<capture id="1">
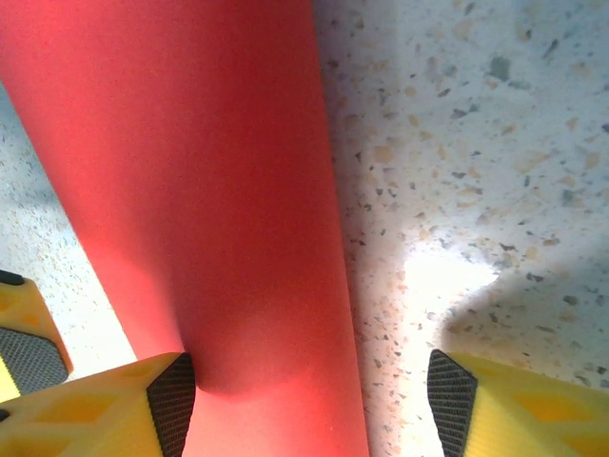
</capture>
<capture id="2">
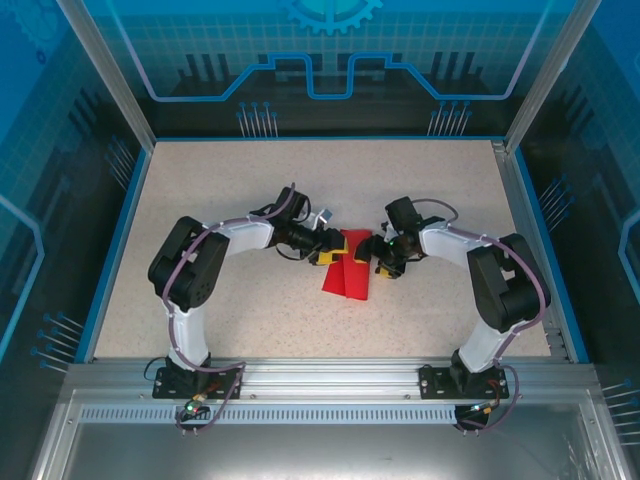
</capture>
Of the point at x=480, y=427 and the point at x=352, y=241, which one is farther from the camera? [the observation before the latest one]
the point at x=352, y=241
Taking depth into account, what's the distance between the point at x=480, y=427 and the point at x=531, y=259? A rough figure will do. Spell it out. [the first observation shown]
thirty-four millimetres
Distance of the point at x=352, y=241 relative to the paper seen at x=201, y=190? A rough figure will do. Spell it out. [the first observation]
forty-five millimetres
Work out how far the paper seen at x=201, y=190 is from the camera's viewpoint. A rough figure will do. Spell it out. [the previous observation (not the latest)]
sixty-six millimetres
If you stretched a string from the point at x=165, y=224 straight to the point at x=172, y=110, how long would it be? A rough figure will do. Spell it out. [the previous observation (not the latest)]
twenty-one millimetres
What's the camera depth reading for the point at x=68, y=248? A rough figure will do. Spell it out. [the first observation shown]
two hundred three millimetres
